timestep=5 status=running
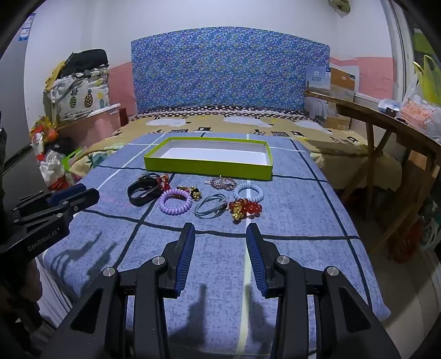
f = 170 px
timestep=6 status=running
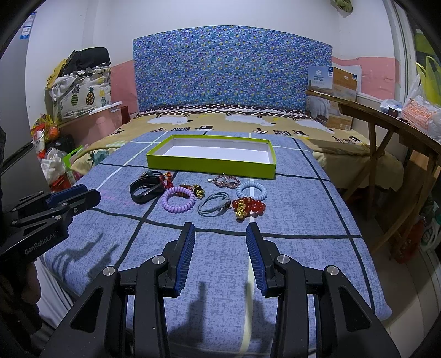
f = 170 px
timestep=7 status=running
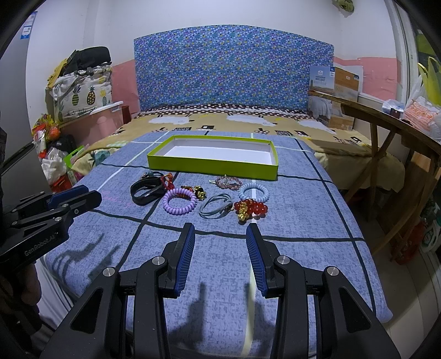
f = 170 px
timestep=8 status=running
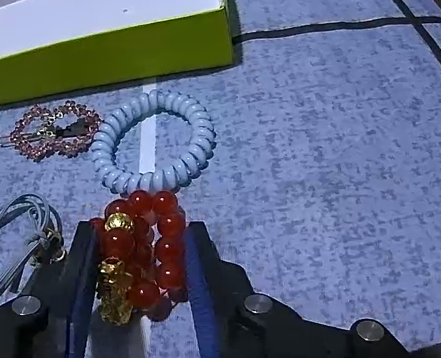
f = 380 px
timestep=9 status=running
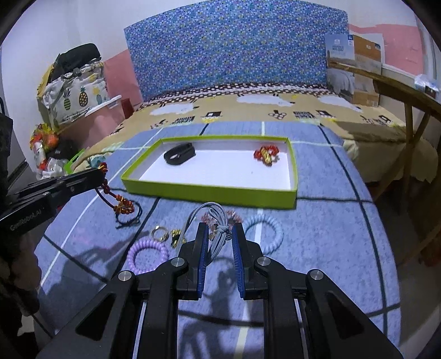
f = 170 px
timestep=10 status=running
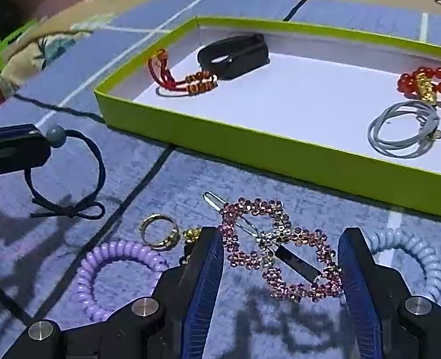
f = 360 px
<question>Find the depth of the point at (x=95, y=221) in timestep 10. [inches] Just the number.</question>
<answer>8.6</answer>
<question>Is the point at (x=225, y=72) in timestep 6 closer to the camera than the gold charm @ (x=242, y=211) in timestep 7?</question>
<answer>no</answer>
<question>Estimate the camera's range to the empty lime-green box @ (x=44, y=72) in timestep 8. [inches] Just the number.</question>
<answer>6.8</answer>
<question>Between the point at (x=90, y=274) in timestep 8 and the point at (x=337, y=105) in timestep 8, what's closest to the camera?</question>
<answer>point at (x=90, y=274) in timestep 8</answer>
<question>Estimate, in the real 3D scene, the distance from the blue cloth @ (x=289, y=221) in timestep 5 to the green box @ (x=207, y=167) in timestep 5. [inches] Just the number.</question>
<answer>7.4</answer>
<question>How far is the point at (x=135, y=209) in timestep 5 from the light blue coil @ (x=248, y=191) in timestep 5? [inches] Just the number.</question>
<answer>7.9</answer>
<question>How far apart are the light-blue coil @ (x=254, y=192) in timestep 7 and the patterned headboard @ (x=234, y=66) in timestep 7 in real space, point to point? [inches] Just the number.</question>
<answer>56.7</answer>
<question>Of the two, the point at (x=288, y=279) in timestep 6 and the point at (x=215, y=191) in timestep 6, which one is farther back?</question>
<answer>point at (x=215, y=191) in timestep 6</answer>
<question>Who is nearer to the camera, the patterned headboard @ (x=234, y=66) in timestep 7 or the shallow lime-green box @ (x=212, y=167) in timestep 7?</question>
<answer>shallow lime-green box</answer>
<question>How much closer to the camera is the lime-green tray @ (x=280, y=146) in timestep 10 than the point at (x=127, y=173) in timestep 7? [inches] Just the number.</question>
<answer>6.0</answer>
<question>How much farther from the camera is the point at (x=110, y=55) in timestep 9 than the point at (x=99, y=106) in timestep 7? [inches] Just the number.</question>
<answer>8.8</answer>
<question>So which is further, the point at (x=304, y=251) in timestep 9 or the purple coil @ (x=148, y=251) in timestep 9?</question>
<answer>purple coil @ (x=148, y=251) in timestep 9</answer>
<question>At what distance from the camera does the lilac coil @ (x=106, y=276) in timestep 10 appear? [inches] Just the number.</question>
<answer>7.5</answer>
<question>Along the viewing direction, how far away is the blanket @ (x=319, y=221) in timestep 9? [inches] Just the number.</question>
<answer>7.5</answer>
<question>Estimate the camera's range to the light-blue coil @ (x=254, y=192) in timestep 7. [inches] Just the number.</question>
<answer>11.7</answer>
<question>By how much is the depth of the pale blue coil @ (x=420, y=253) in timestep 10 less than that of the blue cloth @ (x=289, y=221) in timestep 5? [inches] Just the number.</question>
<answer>3.1</answer>
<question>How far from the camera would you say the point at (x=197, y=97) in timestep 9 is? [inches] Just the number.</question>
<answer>44.9</answer>
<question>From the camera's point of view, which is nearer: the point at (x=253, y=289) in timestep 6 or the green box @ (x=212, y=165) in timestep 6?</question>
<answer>point at (x=253, y=289) in timestep 6</answer>
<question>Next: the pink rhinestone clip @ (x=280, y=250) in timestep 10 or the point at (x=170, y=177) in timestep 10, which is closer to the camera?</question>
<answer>pink rhinestone clip @ (x=280, y=250) in timestep 10</answer>
